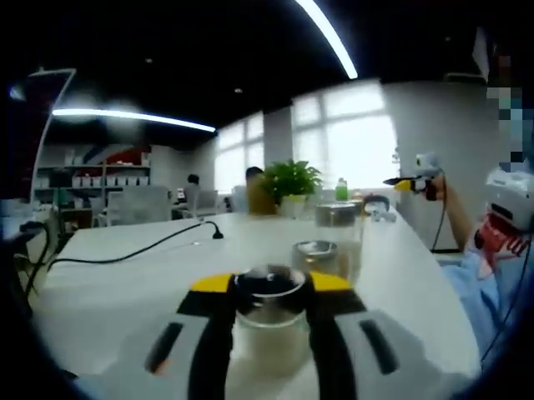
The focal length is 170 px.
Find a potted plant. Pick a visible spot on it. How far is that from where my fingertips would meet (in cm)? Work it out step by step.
Where the fingertips would meet: at (268, 264), depth ~ 12.4 cm
Potted plant: at (289, 181), depth ~ 104.8 cm
Ahead = object depth - fingertip depth = 104.8 - 12.4 = 92.4 cm
Right of the fingertips ~ 11.2 cm
Down from the fingertips ~ -15.0 cm
Distance = sqrt(ahead**2 + right**2 + down**2) = sqrt(92.4**2 + 11.2**2 + (-15.0)**2) = 94.3 cm
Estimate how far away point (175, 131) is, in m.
4.170
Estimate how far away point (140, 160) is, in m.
3.786
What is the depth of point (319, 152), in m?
2.697
